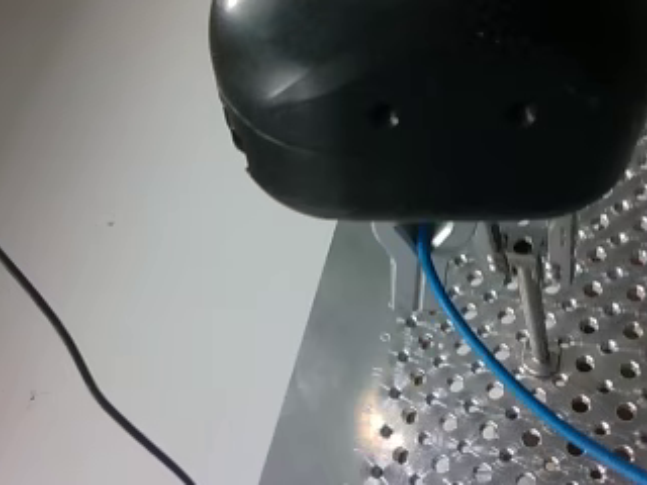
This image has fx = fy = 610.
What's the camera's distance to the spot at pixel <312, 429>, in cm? 32.3 cm
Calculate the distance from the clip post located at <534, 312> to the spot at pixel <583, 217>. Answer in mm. 111 mm
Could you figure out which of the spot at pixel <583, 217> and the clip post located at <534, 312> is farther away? The spot at pixel <583, 217>
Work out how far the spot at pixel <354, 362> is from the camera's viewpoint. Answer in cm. 33.3 cm
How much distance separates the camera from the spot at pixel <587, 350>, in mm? 290 mm
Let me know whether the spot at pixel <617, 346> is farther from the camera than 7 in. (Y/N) Y
